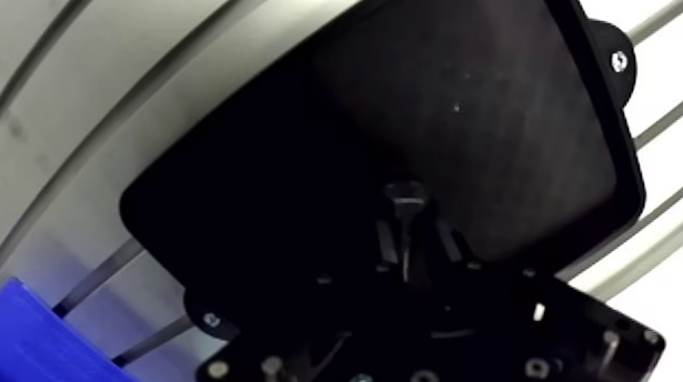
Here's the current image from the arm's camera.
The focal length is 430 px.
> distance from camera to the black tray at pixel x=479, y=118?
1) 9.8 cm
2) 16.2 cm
2
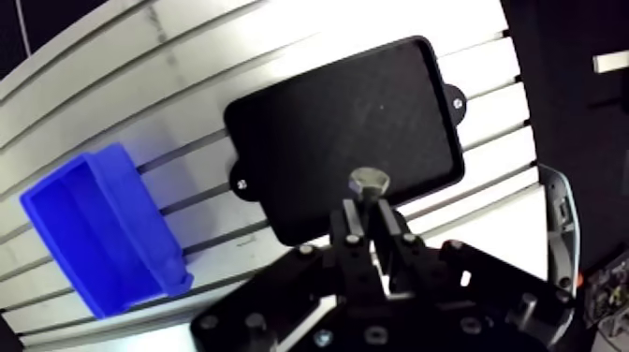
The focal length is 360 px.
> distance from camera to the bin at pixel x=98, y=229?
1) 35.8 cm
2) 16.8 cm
1
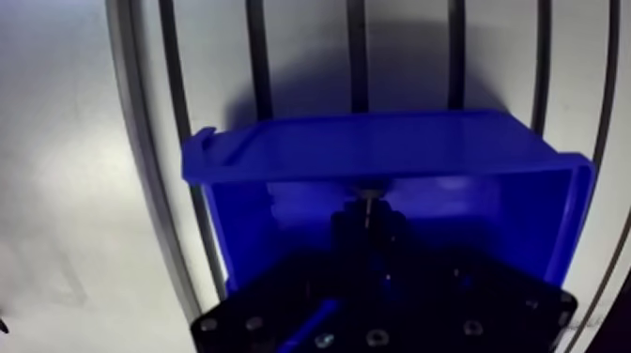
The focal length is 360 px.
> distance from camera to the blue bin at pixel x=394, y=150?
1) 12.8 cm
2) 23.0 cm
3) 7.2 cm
1
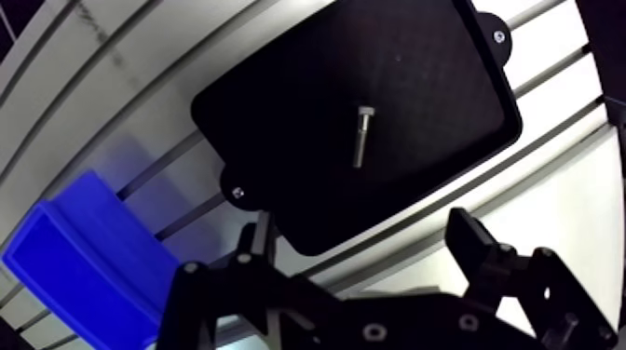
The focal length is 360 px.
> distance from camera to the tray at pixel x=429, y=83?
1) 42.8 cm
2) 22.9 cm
2
